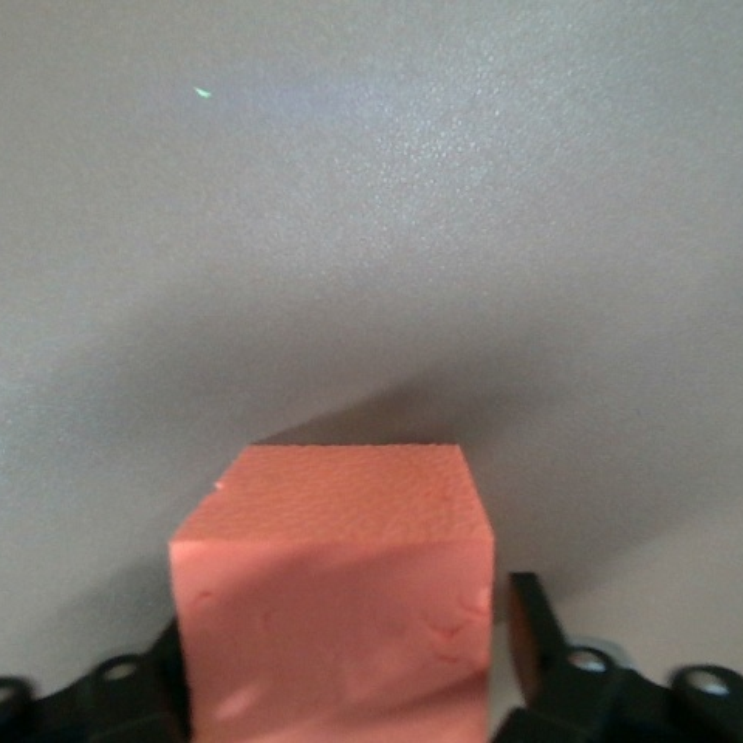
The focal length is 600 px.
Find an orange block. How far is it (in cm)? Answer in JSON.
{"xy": [333, 565], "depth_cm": 10.7}
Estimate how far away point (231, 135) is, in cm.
14.7
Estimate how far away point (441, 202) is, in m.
0.152
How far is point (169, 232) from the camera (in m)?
0.151
